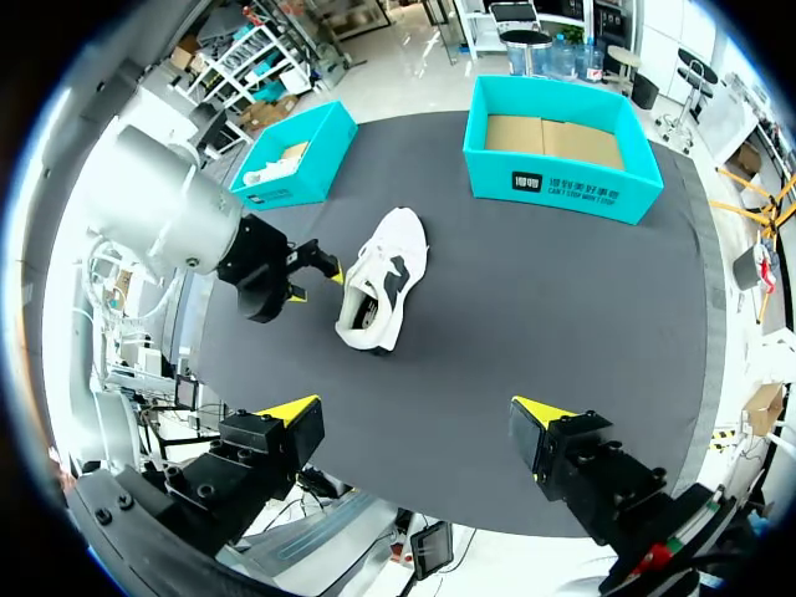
Question: Listing them right to left as the camera sees them, which should I name first, the shoebox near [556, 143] or the shoe?
Answer: the shoebox

Question: Gust hitting the shoebox on its centre-facing side: would it move right or left in the photo?
Answer: right

